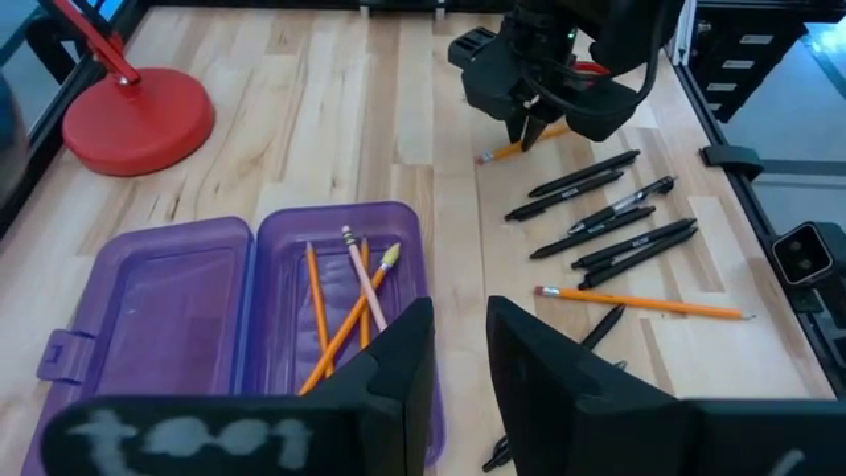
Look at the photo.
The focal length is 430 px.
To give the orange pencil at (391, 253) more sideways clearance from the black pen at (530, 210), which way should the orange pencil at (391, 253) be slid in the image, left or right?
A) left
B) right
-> A
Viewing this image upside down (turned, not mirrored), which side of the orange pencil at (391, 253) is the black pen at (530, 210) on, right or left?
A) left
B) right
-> A
